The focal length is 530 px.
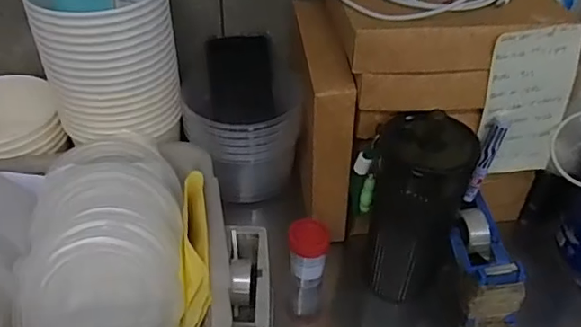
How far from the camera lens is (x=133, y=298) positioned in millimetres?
494

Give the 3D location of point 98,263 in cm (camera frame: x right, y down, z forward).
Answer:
(-17.6, 9.2, 48.7)

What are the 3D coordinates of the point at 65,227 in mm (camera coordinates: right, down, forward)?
(-218, 62, 514)

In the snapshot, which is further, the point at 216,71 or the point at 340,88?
the point at 216,71

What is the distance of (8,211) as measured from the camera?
507 millimetres

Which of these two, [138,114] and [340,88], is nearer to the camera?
[340,88]

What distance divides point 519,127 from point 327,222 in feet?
0.722

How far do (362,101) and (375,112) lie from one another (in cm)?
2.8

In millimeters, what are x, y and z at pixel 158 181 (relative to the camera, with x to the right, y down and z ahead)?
(-132, 18, 532)

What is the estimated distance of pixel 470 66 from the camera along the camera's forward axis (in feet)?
1.565

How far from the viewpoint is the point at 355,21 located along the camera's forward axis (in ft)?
1.514

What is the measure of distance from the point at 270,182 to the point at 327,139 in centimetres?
17.2

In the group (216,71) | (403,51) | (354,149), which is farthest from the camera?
(216,71)

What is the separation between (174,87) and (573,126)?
43.4cm

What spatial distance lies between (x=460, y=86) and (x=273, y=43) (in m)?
0.270

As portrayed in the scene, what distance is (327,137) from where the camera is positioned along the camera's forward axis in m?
0.514

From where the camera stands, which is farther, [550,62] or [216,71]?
[216,71]

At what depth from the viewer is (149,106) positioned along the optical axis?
569 millimetres

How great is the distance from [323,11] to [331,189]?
19.5 centimetres

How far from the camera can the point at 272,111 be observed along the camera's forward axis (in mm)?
672

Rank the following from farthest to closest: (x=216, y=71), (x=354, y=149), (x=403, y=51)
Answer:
(x=216, y=71)
(x=354, y=149)
(x=403, y=51)

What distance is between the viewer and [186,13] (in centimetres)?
64.4

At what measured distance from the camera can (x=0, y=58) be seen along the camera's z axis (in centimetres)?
63.8
